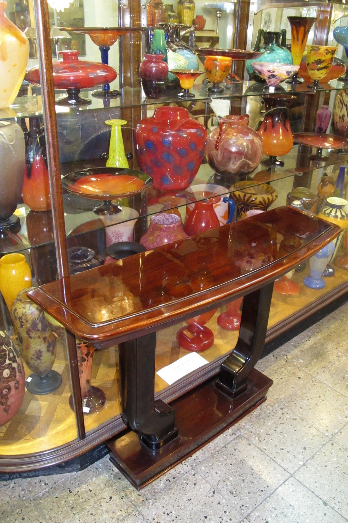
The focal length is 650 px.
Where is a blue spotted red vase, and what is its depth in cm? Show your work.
Location: (169, 147)
Edge pixels: (166, 107), (173, 189)
Span in the image = sqrt((173 - 166)^2 + (189 - 107)^2) = 82 px
Physical span ≈ 35.6 cm
Depth = focal length * physical span / span in the image = 650 * 35.6 / 82 = 282.2 cm
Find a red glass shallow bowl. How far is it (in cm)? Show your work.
Location: (74, 72)
Edge pixels: (26, 72), (116, 73)
Span in the image = sqrt((116 - 26)^2 + (73 - 72)^2) = 90 px
Physical span ≈ 34.2 cm
Depth = focal length * physical span / span in the image = 650 * 34.2 / 90 = 247.0 cm
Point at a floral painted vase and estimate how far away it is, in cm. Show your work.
Location: (35, 344)
Edge pixels: (21, 290), (47, 392)
Span in the image = sqrt((47 - 21)^2 + (392 - 290)^2) = 105 px
Physical span ≈ 46.0 cm
Depth = focal length * physical span / span in the image = 650 * 46.0 / 105 = 284.8 cm
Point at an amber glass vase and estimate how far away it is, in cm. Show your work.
Location: (276, 128)
Edge pixels: (273, 165), (278, 94)
Span in the image = sqrt((278 - 273)^2 + (165 - 94)^2) = 71 px
Physical span ≈ 36.1 cm
Depth = focal length * physical span / span in the image = 650 * 36.1 / 71 = 330.5 cm
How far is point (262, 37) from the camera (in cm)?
325.2
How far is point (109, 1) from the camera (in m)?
2.774
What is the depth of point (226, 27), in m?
3.252
